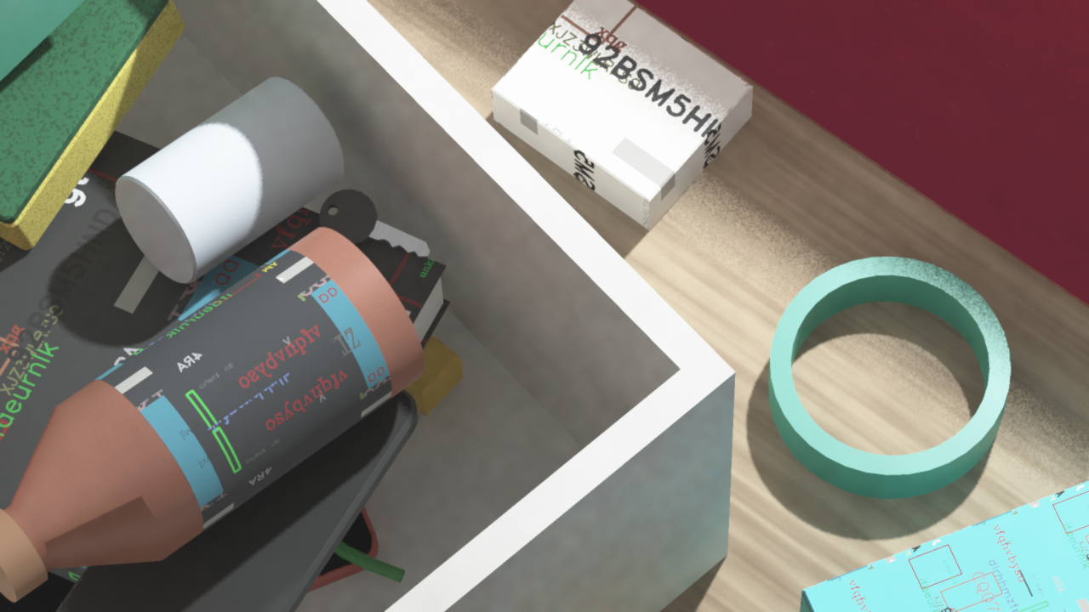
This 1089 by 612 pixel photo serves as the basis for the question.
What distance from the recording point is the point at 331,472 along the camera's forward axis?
129.9 cm

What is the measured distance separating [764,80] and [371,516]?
0.53m

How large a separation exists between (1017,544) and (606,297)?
0.603 ft

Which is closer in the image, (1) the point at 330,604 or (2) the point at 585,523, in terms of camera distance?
(2) the point at 585,523

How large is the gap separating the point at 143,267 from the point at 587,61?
0.696 feet

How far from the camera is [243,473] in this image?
1.25 m

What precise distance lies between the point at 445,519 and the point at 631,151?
0.17 m

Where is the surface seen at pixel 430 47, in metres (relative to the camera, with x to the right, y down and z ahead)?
(-0.046, -0.106, 1.495)

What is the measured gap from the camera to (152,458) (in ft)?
4.04

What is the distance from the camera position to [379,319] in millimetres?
1265

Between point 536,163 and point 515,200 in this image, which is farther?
point 536,163

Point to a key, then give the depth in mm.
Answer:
(365, 223), 1356 mm

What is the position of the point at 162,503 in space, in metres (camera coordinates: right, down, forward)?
(-0.129, 0.067, 1.234)

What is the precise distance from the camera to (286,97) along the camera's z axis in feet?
4.42

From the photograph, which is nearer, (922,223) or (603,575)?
(603,575)

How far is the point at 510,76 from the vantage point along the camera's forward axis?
4.783ft

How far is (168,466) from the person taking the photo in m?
1.23

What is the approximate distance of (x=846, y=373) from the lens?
56.20 inches
